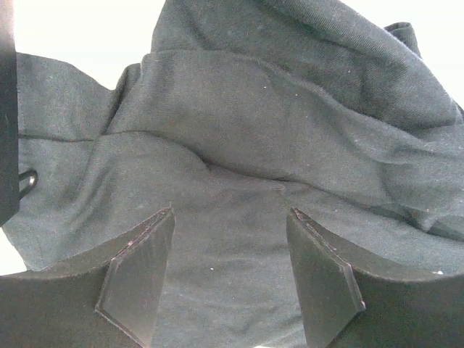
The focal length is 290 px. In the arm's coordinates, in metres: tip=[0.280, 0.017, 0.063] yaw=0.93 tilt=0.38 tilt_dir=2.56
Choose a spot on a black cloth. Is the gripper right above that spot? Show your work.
Black cloth: pixel (263, 108)
Spot straight below the gripper: (231, 180)
Gap right in the image ≈ 0.018 m
Gap up in the image ≈ 0.045 m
Image right, in the arm's axes = (cos(yaw), sin(yaw)) = (cos(0.93), sin(0.93)) = (0.598, 0.802)
Image up, in the arm's axes = (-sin(yaw), cos(yaw)) = (-0.802, 0.598)
Move = gap right · image right + gap up · image up = 0.018 · (0.598, 0.802) + 0.045 · (-0.802, 0.598) = (-0.025, 0.041) m
New position = tip + move = (0.280, 0.017) + (-0.025, 0.041) = (0.255, 0.058) m
Distance to move = √((-0.025)² + 0.041²) = 0.048 m
Lined up (within 0.02 m)? 0.048 ≥ 0.02, so no
